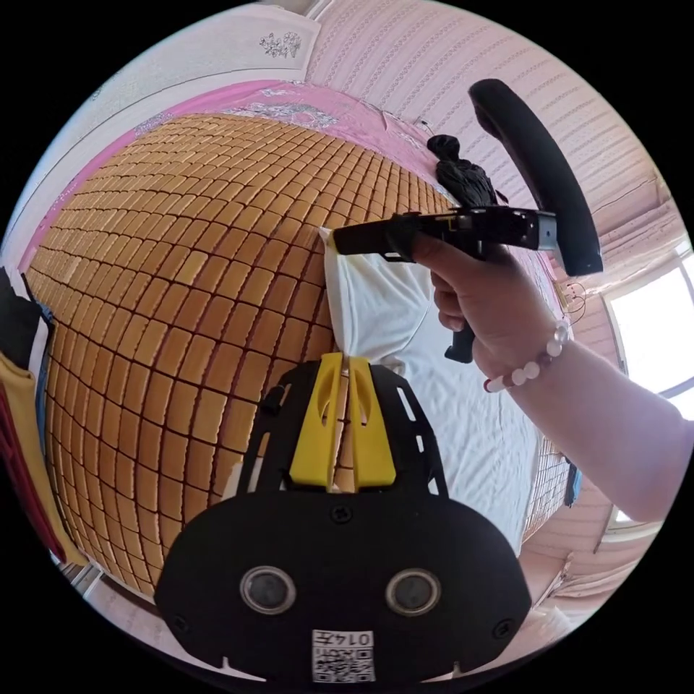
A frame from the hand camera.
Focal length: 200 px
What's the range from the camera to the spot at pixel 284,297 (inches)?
About 6.5 in.

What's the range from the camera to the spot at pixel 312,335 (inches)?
About 6.6 in.

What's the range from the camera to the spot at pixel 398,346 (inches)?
About 7.5 in.

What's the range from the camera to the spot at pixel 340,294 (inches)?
About 6.9 in.

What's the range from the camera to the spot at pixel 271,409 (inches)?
About 3.1 in.

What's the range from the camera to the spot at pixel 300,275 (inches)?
About 6.9 in.

